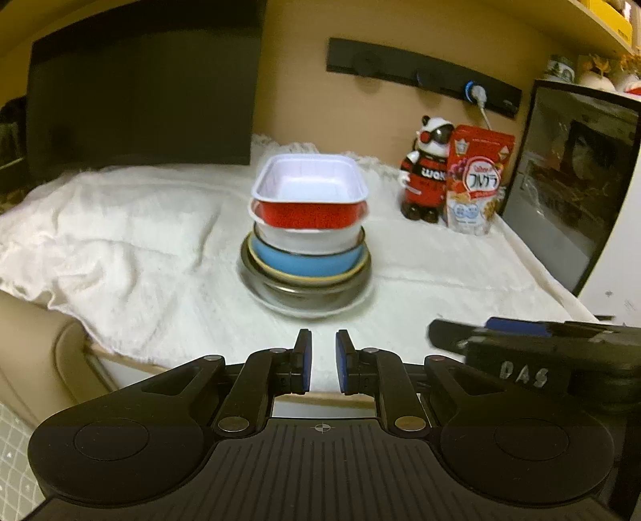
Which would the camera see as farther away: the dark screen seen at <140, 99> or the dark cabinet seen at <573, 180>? the dark screen
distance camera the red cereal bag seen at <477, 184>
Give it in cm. 58.7 cm
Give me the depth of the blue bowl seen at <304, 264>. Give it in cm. 32.9 cm
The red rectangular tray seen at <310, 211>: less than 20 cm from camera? no
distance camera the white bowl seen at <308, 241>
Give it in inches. 12.4 in
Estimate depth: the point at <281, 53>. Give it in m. 0.567 m
